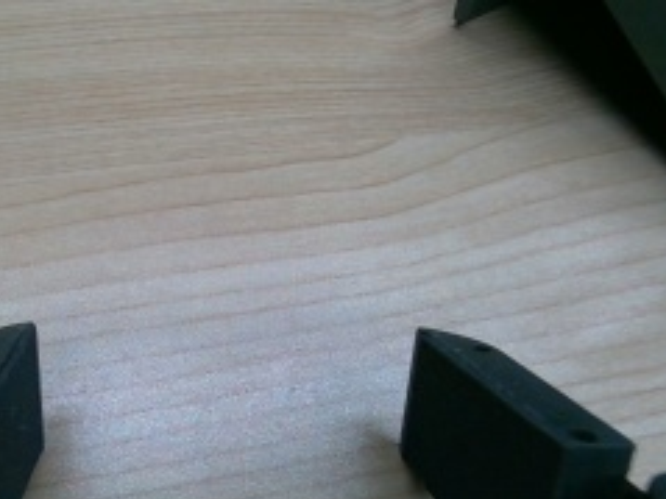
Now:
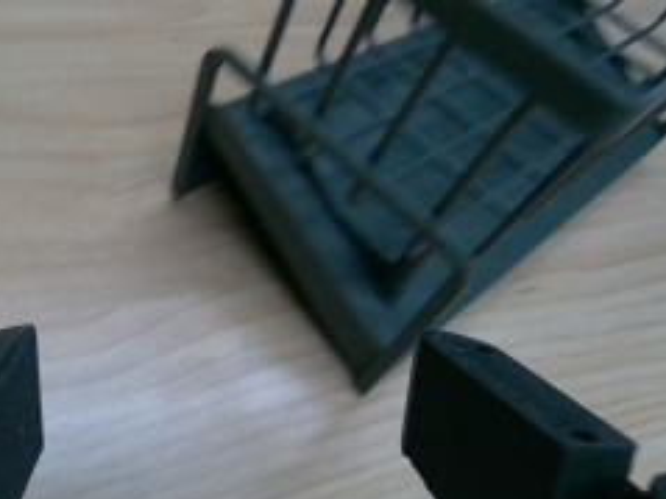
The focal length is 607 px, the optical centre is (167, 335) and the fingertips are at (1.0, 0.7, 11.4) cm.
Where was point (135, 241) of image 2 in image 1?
[411, 69]
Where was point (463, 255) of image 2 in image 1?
out of view
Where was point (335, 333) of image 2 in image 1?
out of view
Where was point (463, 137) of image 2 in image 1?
out of view
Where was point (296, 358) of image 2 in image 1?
[651, 202]
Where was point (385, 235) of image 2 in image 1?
out of view
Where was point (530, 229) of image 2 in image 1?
out of view
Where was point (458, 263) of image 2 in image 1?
out of view
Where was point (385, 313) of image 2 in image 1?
out of view
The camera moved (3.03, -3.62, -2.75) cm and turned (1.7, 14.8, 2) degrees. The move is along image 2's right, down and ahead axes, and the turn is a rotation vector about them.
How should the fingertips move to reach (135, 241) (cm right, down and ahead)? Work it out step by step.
In image 1: (411, 69)
Lens distortion: small
Without the rotation = (411, 69) rotated by (-1.7, -14.8, -2) degrees = (233, 101)
Shift in y = 101 - 241 = -140 px
Pixels from centre = 101 - 335 = -234 px
Depth = (focal length · move down - pixels from centre · move ahead) / shift = (607 · (-3.62) - (-234) · (-2.75)) / (-140) = (-2197.34 - 643.5) / (-140) = -2840.84 / (-140) = 20.3 cm
Right of the camera = (x - centre x) · depth / focal length = (135 - 167) · 20.3 / 607 = -1.1 cm
Down from the camera = (y - centre y) · depth / focal length = (241 - 335) · 20.3 / 607 = -3.1 cm
Offset = (right, down, depth) - fingertips = (-1.1, -3.1, 20.3) - (1.0, 0.7, 11.4) = (-2.1, -3.8, 8.9) cm
Between the fingers? no
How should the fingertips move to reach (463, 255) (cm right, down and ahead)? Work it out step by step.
In image 1: out of view, so can't triangulate
Estimated depth ≈ 15.7 cm
Right of the camera = (x - centre x) · depth / focal length = (463 - 167) · 15.7 / 607 = 7.7 cm
Down from the camera = (y - centre y) · depth / focal length = (255 - 335) · 15.7 / 607 = -2.1 cm
Offset = (right, down, depth) - fingertips = (7.7, -2.1, 15.7) - (1.0, 0.7, 11.4) = (6.7, -2.8, 4.3) cm
Between the fingers? no
